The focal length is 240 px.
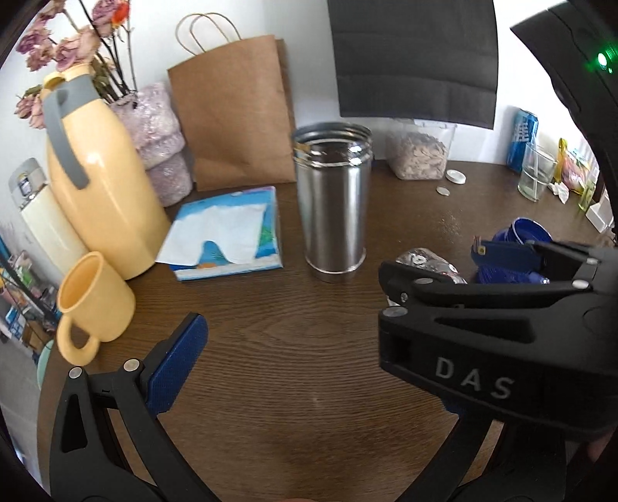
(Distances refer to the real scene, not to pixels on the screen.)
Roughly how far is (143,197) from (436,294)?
0.34 meters

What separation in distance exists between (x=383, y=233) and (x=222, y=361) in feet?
0.77

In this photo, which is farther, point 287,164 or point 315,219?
point 287,164

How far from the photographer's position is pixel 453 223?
0.29m

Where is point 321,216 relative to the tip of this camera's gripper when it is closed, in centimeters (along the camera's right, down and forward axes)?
(1.2, -5.9, 6.5)

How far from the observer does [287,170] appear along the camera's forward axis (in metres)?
0.39

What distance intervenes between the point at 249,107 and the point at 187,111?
0.12 m

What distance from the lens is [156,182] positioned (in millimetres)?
363

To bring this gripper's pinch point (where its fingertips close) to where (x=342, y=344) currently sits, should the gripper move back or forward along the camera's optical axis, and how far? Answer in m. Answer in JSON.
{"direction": "forward", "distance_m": 0.065}

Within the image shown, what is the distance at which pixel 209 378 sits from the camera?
178 millimetres

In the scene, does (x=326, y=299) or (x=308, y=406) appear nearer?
(x=308, y=406)

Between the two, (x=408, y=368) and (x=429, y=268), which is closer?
(x=408, y=368)

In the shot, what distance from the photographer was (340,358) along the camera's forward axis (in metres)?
0.19

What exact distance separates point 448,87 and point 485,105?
70mm

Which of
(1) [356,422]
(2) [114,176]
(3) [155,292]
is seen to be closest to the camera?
(1) [356,422]

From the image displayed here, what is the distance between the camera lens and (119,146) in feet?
0.68

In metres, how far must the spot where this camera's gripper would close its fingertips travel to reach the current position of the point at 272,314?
0.10

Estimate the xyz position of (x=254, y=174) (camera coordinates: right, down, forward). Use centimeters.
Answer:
(-9.2, -12.4, 39.8)

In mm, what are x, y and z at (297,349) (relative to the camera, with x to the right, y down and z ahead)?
(-8, 92, 197)

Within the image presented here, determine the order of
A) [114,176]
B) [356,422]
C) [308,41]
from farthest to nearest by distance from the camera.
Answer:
[308,41], [114,176], [356,422]

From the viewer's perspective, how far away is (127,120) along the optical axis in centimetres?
25.8

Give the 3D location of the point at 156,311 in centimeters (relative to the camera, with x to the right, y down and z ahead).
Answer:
(-17.9, 7.9, 23.4)

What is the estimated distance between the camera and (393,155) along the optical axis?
1.275ft

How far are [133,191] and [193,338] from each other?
0.26 meters

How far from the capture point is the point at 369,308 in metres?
0.22

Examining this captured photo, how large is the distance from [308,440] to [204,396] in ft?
0.32

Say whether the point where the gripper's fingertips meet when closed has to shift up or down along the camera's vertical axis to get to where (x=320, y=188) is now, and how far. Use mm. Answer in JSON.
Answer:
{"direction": "up", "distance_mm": 78}
